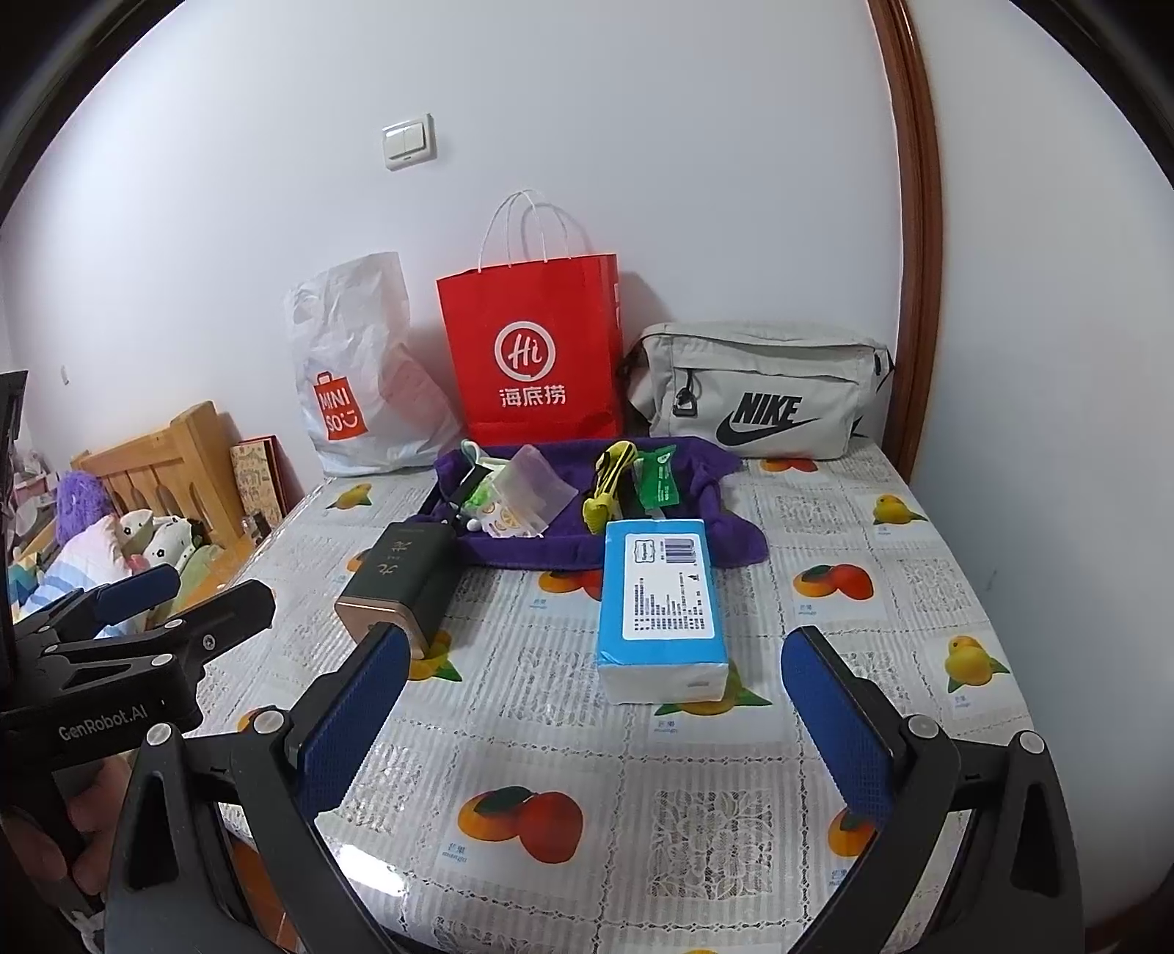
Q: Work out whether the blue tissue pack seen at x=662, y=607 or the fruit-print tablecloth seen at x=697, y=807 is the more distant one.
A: blue tissue pack
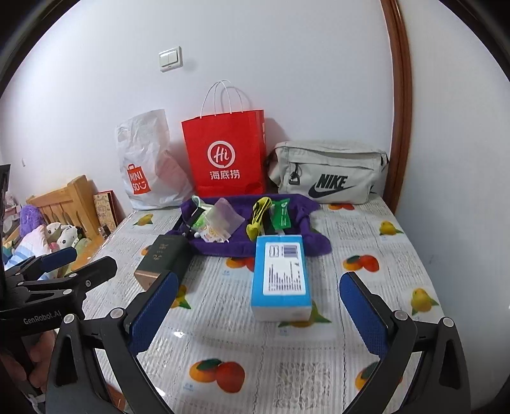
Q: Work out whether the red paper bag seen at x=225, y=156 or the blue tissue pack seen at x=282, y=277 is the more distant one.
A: red paper bag
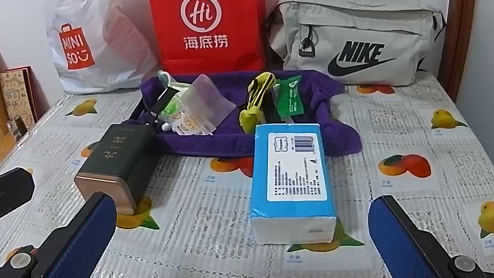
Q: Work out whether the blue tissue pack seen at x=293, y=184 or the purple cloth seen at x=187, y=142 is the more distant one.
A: purple cloth
